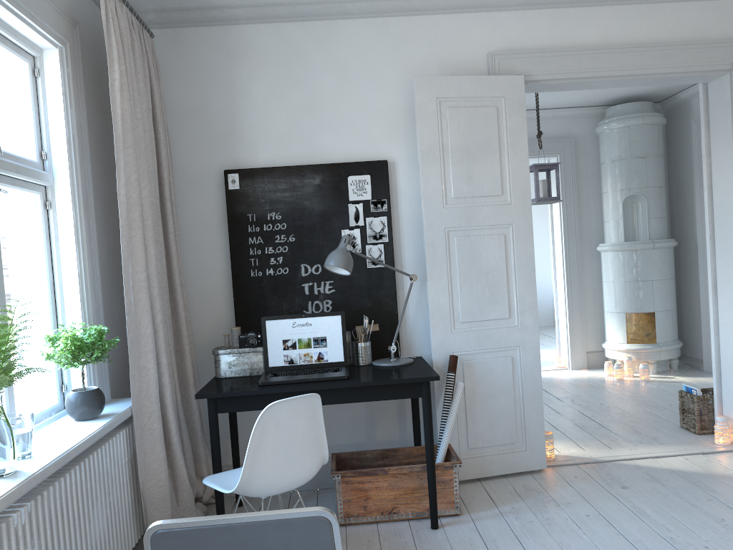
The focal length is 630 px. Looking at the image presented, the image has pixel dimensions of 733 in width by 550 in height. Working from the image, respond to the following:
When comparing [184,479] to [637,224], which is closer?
[184,479]

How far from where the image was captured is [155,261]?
3.02 metres

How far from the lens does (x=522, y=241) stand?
3725 mm

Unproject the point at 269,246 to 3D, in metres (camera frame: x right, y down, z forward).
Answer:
(-0.56, -0.23, 3.68)

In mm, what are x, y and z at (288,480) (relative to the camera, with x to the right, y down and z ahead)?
(-312, 774, 2530)

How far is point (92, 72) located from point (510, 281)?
2.51 meters

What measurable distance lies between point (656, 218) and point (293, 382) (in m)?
4.77

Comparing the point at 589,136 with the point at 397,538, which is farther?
the point at 589,136

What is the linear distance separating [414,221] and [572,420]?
2212 mm

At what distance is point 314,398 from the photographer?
2550 mm

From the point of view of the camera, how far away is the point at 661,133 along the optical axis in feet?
21.0

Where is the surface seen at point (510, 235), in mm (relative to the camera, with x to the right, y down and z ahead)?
(844, -296, 3714)

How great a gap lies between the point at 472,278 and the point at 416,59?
1333 millimetres

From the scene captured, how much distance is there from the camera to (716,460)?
3803mm

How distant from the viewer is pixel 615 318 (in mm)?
6519

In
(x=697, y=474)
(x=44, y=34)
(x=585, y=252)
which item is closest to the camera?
(x=44, y=34)

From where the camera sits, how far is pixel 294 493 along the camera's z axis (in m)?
3.73

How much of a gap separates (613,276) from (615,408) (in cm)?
181

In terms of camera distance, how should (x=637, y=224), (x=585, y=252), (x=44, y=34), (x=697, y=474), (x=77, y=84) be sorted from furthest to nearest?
(x=585, y=252), (x=637, y=224), (x=697, y=474), (x=77, y=84), (x=44, y=34)

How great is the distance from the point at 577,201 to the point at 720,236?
285cm

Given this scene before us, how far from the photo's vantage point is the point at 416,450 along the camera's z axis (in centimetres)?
351

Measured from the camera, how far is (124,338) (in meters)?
3.36
